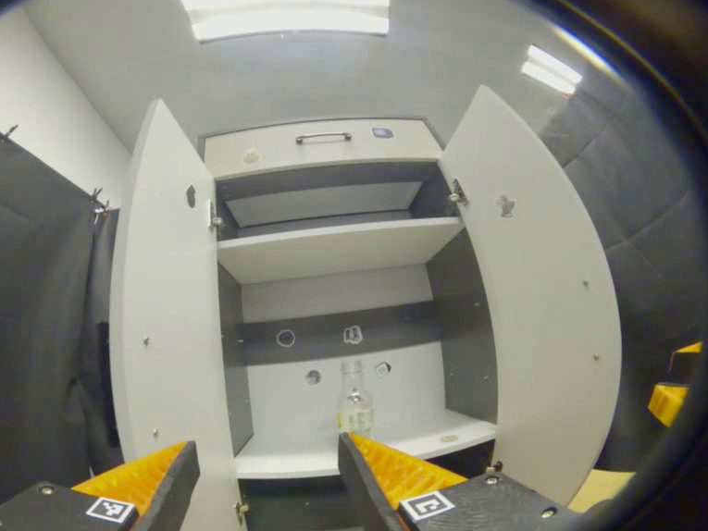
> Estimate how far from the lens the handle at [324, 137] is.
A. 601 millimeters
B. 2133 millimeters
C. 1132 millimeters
A
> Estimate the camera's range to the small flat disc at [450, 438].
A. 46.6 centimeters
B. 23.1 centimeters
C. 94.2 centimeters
A
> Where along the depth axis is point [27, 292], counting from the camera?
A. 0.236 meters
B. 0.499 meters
B
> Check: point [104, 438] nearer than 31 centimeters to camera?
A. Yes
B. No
B
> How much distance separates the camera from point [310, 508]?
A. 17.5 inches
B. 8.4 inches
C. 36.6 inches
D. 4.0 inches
A
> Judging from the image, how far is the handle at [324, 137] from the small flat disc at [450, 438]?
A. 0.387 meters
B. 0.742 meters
B
